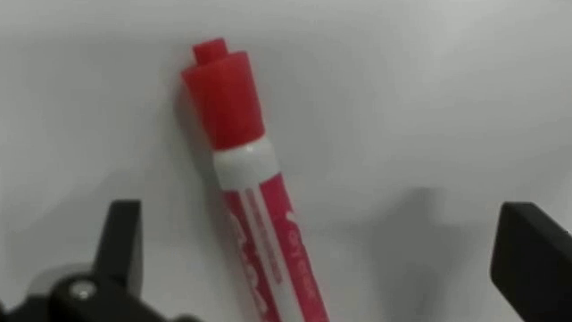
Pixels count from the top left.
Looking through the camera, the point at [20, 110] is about 18 cm away.
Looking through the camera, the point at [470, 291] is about 21 cm away.
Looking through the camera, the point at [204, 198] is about 19 cm away.
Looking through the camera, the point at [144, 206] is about 19 cm away.
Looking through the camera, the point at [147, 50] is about 18 cm away.
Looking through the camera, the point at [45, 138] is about 18 cm away.
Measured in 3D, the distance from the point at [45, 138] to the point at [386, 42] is 10 cm.
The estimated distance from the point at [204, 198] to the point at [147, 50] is 5 cm.
